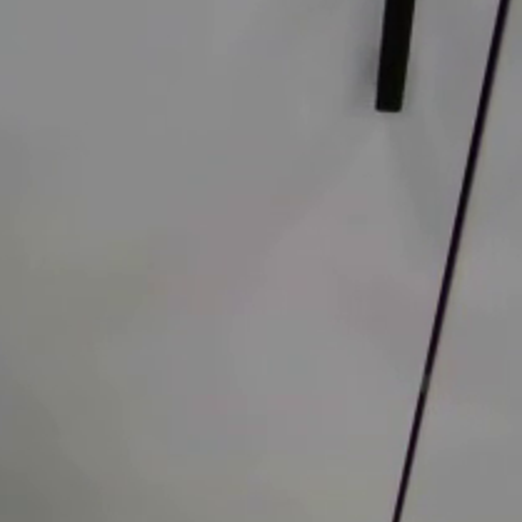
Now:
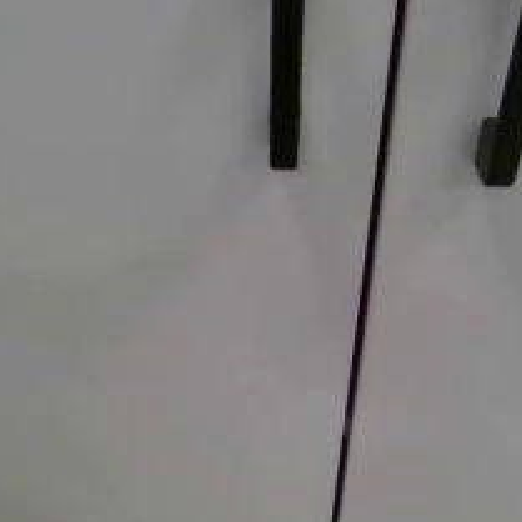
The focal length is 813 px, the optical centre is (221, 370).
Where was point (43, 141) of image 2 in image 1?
[167, 76]
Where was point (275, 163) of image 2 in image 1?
[380, 105]
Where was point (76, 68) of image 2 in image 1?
[204, 7]
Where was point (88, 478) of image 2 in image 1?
[173, 413]
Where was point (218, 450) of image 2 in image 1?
[299, 393]
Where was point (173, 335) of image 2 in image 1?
[268, 274]
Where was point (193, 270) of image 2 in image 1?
[293, 210]
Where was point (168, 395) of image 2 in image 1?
[257, 334]
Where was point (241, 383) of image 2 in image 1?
[327, 326]
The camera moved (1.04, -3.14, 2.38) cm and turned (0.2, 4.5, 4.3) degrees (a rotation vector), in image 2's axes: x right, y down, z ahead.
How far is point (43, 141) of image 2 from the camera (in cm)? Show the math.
Match in image 1: (167, 76)
Lens distortion: small
Corrected for the turn = (167, 76) rotated by (-0.2, -4.5, -4.3) degrees = (80, 84)
Disparity in y = 84 - 141 = -57 px
Pixels from centre = 84 - 370 = -286 px
Depth = (focal length * move down - pixels from centre * move ahead) / disparity = (813 * (-3.14) - (-286) * 2.38) / (-57) = (-2552.82 - (-680.68)) / (-57) = -1872.14 / (-57) = 32.8 cm
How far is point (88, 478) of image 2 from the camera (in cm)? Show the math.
Match in image 1: (173, 413)
Lens distortion: small
Corrected for the turn = (173, 413) rotated by (-0.2, -4.5, -4.3) degrees = (112, 422)
Disparity in y = 422 - 478 = -56 px
Pixels from centre = 422 - 370 = 52 px
Depth = (focal length * move down - pixels from centre * move ahead) / disparity = (813 * (-3.14) - 52 * 2.38) / (-56) = (-2552.82 - 123.76) / (-56) = -2676.58 / (-56) = 47.8 cm
